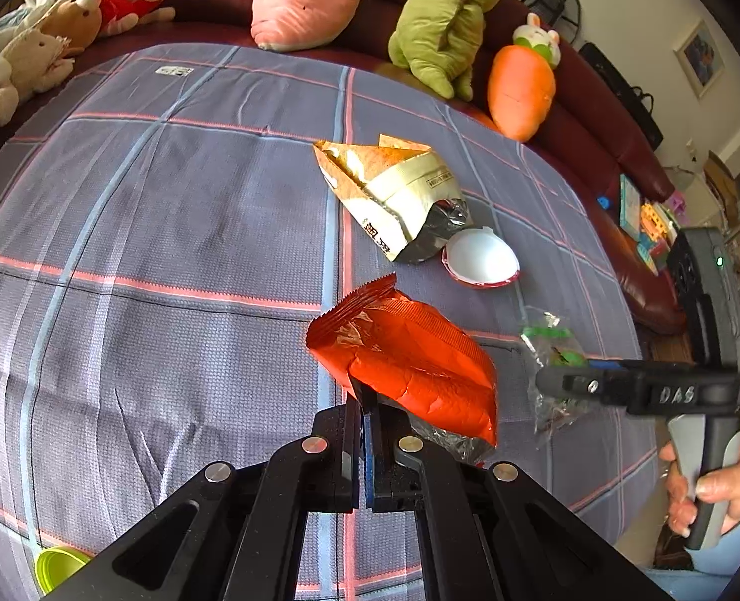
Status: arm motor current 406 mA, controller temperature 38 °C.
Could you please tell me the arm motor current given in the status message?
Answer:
The arm motor current is 406 mA.
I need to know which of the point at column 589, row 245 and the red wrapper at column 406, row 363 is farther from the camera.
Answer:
The more distant is the point at column 589, row 245.
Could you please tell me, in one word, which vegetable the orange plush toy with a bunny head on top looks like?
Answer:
Carrot
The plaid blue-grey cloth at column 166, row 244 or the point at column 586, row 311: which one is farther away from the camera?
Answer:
The point at column 586, row 311 is deeper.
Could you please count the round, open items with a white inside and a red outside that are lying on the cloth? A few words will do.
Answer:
Just one
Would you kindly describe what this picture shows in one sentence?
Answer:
A black gripper is at a red, shiny packet on a blue-grey plaid cloth, with an orange and cream bag and a white bowl nearby and plush toys along a dark red sofa behind.
